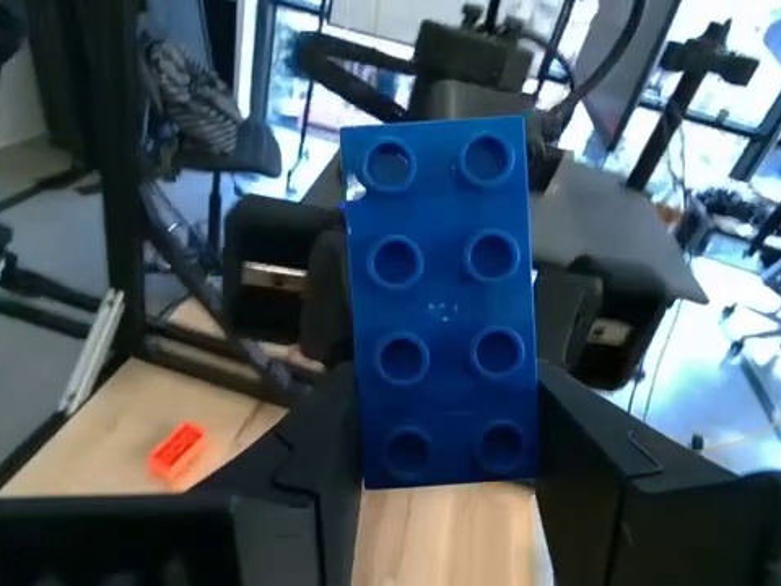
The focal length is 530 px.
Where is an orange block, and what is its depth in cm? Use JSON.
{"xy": [174, 454], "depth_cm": 59.4}
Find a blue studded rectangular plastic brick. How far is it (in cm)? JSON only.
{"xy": [438, 225], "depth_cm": 9.2}
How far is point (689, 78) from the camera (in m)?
1.170
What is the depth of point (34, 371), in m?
1.733
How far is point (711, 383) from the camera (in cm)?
260.7
